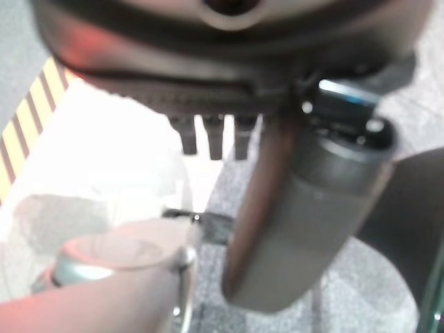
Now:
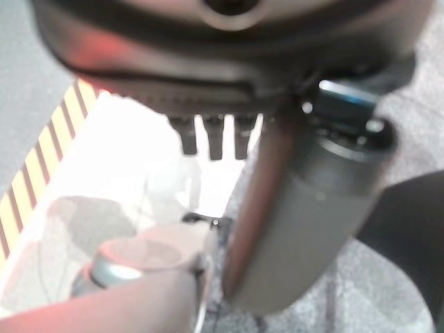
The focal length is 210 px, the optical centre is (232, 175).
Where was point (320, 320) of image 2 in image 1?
[307, 313]
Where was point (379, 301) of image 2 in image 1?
[364, 290]
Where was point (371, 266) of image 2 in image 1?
[355, 255]
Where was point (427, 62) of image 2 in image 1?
hidden
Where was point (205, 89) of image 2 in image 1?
on the gripper
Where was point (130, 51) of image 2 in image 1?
on the gripper
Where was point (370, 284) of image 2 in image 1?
[355, 273]
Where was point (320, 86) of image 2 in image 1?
on the gripper
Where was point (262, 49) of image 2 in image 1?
on the gripper
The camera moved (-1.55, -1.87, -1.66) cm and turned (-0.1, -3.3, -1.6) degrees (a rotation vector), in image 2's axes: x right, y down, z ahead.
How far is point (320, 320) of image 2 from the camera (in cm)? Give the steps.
Same point in image 1: (307, 313)
Lens distortion: small
Without the rotation = (307, 313) rotated by (0.1, 3.3, 1.6) degrees = (317, 318)
Disparity in x = 317 - 320 = -3 px, too small to triangulate
Estimated depth ≈ 48.7 cm
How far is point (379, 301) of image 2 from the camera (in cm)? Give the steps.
Same point in image 1: (364, 290)
Lens distortion: small
Without the rotation = (364, 290) rotated by (0.1, 3.3, 1.6) degrees = (378, 298)
Disparity in y = 298 - 301 = -3 px, too small to triangulate
Estimated depth ≈ 50.7 cm
